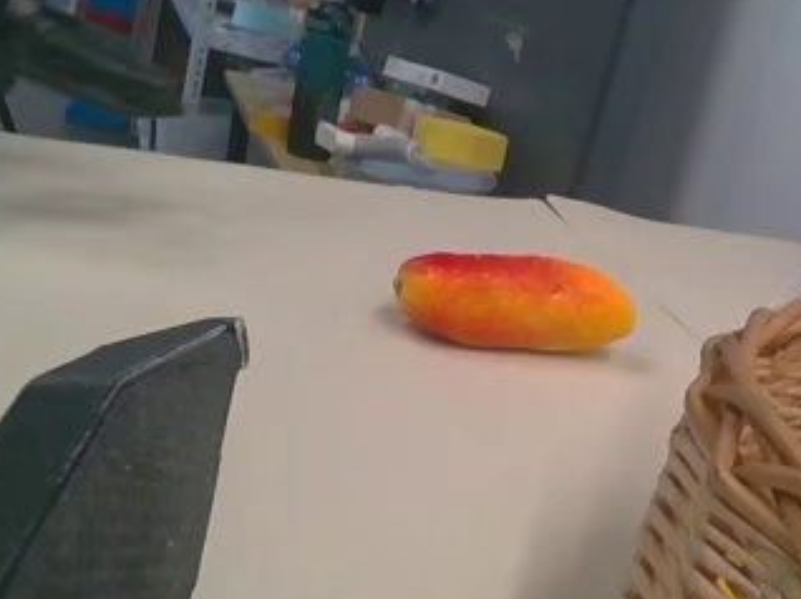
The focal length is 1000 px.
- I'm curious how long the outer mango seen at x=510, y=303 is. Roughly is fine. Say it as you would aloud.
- one hundred twelve millimetres
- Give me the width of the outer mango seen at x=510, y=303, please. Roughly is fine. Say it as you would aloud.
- forty-one millimetres
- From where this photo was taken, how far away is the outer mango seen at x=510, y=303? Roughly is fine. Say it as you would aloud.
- four hundred forty millimetres
